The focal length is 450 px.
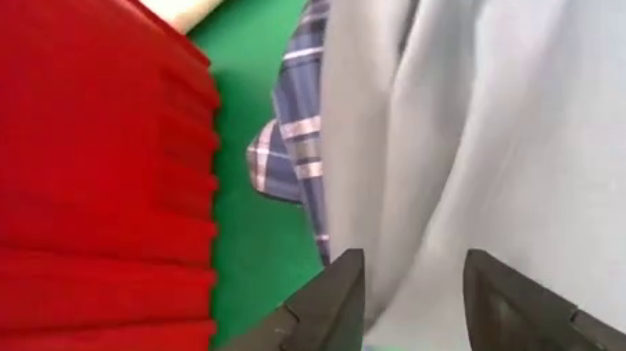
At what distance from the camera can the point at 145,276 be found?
0.792ft

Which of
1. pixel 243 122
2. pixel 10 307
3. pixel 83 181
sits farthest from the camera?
pixel 243 122

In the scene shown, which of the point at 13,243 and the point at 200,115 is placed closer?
the point at 13,243

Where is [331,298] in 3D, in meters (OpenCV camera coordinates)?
(0.003, 0.022, 0.079)

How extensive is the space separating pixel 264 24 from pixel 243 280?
186mm

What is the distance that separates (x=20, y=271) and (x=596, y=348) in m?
0.196

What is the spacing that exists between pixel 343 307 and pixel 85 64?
0.206 metres

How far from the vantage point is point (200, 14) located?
36.0cm

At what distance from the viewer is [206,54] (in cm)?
36.3

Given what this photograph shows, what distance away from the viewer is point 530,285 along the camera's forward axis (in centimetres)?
8.2

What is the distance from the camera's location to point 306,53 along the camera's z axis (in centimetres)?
18.2

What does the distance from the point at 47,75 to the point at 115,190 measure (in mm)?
58

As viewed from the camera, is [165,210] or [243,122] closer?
[165,210]

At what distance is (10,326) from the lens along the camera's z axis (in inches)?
6.90

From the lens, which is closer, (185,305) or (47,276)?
(47,276)

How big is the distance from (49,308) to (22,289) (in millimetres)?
14

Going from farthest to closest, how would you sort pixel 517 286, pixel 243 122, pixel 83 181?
pixel 243 122 > pixel 83 181 > pixel 517 286

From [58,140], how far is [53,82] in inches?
1.02

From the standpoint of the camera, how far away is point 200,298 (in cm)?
28.3

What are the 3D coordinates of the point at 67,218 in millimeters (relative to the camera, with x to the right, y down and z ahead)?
(-105, 19, 206)

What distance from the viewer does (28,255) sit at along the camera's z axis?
186 mm

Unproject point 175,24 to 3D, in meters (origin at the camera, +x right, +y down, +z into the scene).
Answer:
(-0.102, -0.115, 0.362)

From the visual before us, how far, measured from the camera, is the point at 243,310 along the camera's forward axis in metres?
0.289
